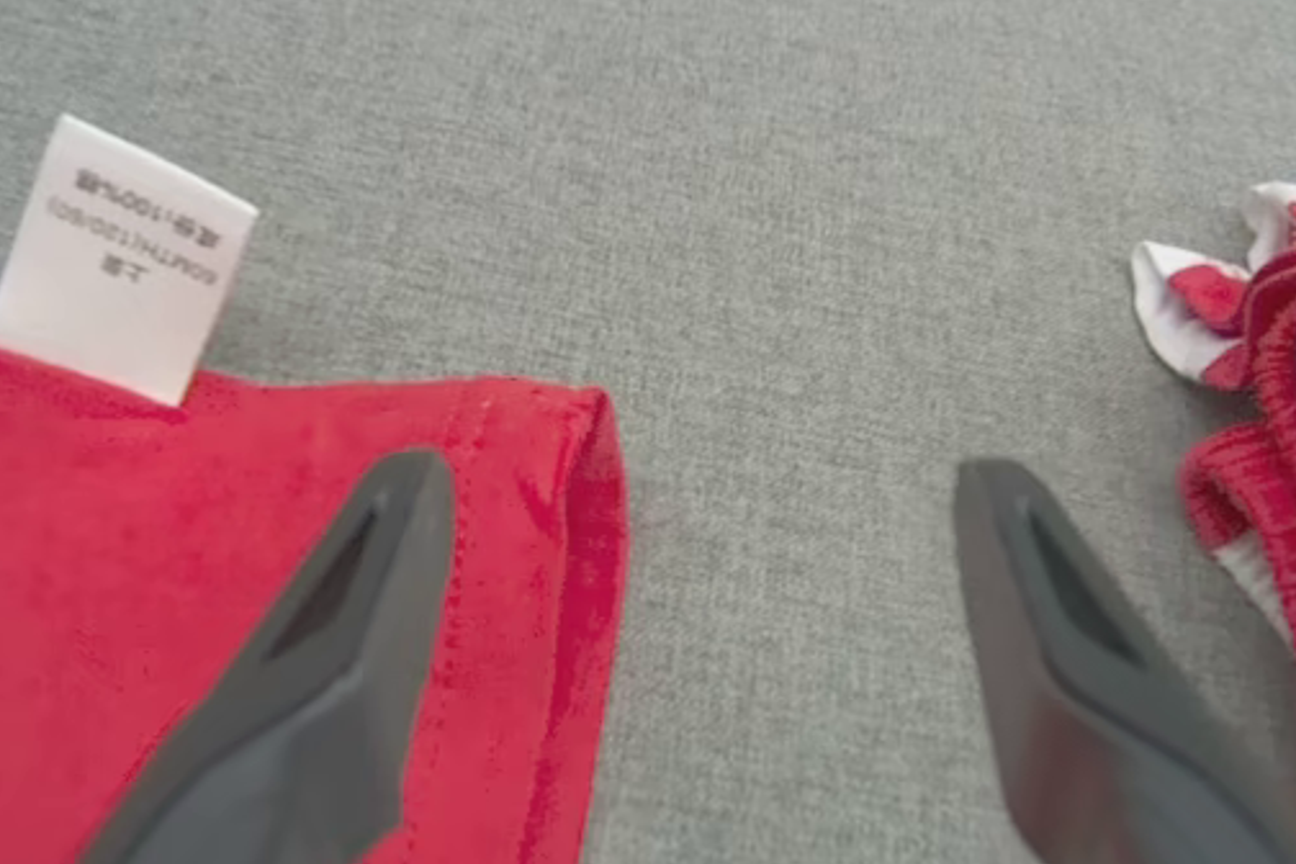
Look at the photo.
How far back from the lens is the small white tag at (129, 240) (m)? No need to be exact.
0.16 m

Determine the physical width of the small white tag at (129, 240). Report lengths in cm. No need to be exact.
3 cm

